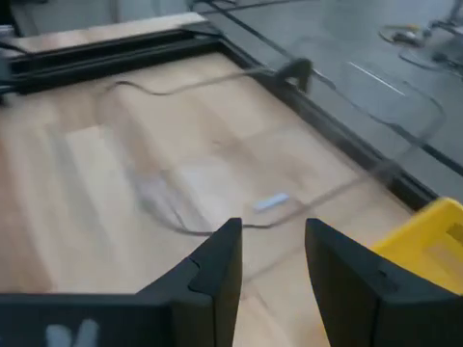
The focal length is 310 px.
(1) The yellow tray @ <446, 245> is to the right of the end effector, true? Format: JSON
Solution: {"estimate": true}
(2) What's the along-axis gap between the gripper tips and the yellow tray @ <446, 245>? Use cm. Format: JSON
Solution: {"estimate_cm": 13.1}
